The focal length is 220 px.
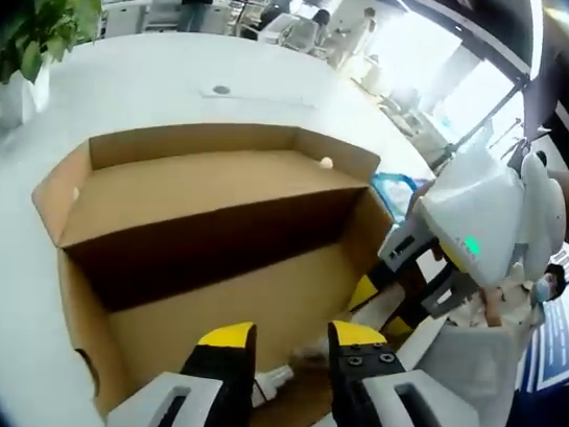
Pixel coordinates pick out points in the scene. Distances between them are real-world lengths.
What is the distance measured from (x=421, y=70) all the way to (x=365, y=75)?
1.240 meters

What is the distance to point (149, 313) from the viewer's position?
6.08 inches

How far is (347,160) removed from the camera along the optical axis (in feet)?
0.878

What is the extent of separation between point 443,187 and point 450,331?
35.2 cm

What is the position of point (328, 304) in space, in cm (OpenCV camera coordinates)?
(4.9, 10.2, 23.0)

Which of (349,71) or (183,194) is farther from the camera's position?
(349,71)

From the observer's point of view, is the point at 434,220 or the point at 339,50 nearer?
the point at 434,220

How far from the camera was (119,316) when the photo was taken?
13.9 centimetres

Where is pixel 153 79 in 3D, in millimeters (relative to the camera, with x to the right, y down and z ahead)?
(-281, -290, 347)

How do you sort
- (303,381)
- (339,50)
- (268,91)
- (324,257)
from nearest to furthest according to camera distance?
(303,381), (324,257), (268,91), (339,50)

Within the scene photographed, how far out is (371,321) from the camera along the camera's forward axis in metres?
0.174

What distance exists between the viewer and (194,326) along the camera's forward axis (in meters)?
0.166

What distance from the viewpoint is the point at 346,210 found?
0.253 meters

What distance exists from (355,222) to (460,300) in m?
0.157

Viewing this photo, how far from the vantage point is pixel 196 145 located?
0.839ft

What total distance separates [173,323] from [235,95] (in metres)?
0.424

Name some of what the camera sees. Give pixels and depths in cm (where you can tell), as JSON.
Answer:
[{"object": "white tabletop", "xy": [160, 93], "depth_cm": 32.8}, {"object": "green plant", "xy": [40, 25]}, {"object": "brown shoe box", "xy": [212, 260], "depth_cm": 19.1}]

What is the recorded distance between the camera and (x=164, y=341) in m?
0.146
